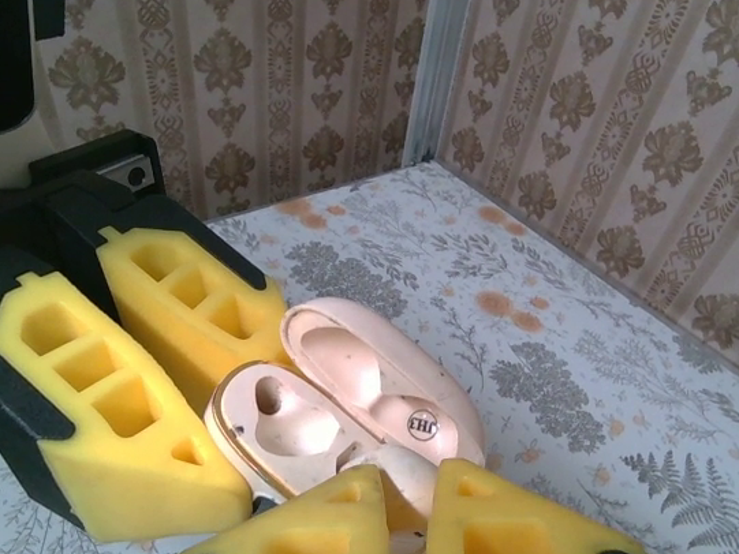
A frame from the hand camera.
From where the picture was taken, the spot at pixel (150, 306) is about 0.125 m away.
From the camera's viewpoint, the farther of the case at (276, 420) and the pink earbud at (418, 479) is the case.
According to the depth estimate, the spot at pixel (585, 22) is 0.612 m from the camera.
